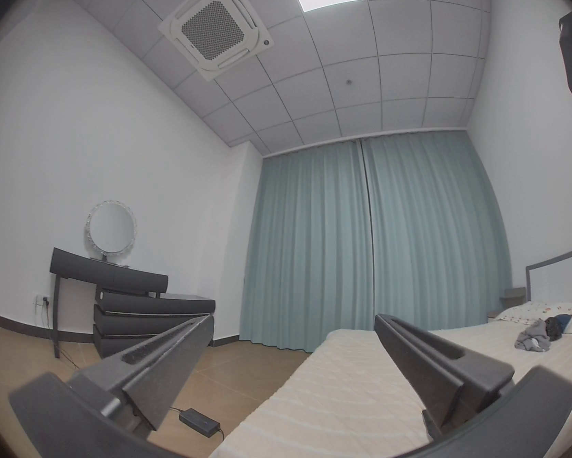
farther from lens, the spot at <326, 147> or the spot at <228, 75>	the spot at <326, 147>
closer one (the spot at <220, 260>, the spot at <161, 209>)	the spot at <161, 209>
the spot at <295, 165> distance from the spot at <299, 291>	1.83 m
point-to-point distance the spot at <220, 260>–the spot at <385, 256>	1.89 m
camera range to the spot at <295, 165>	2.67 m
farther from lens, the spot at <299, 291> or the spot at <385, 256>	the spot at <299, 291>
